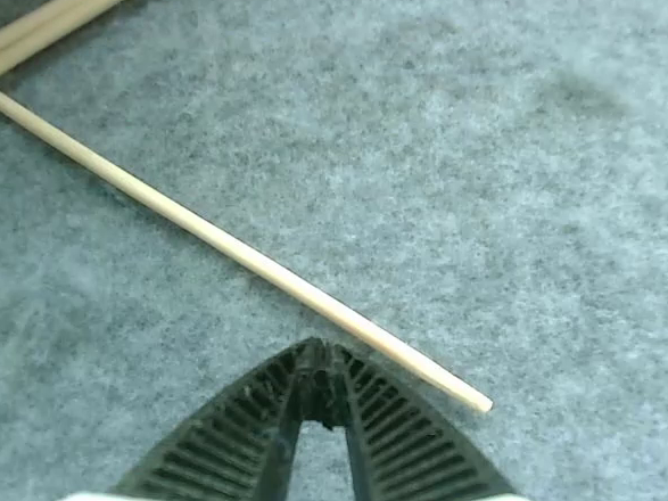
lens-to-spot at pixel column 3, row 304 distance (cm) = 16.1
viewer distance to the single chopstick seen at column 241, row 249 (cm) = 15.7
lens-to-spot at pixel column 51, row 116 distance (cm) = 17.9
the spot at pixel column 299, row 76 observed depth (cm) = 17.4
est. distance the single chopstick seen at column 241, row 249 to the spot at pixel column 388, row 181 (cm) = 5.0
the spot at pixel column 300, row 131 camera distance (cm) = 16.9
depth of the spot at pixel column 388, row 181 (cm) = 16.2
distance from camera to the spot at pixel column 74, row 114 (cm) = 17.9
